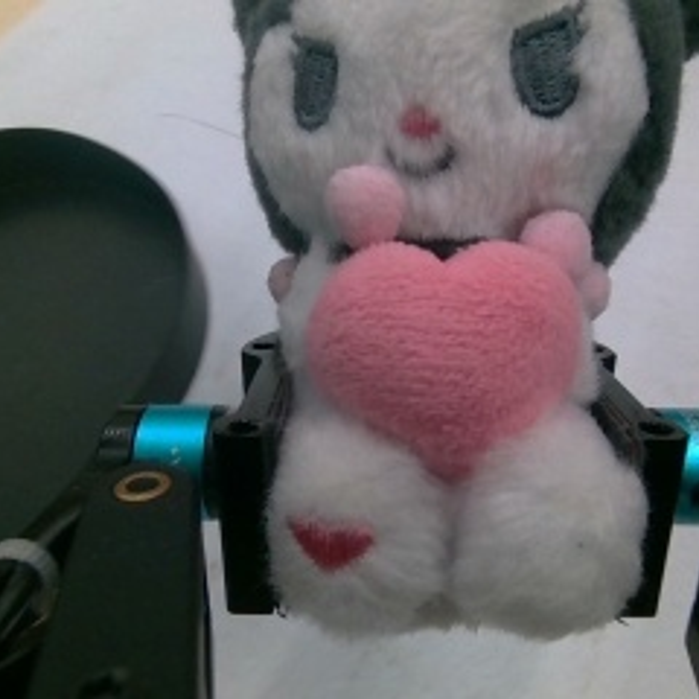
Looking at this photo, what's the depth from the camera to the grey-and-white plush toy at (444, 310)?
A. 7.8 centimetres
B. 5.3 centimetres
B.

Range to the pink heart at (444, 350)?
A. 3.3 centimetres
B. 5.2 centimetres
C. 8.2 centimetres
B.

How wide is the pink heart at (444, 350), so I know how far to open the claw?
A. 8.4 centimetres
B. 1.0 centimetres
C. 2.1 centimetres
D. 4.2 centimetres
C.

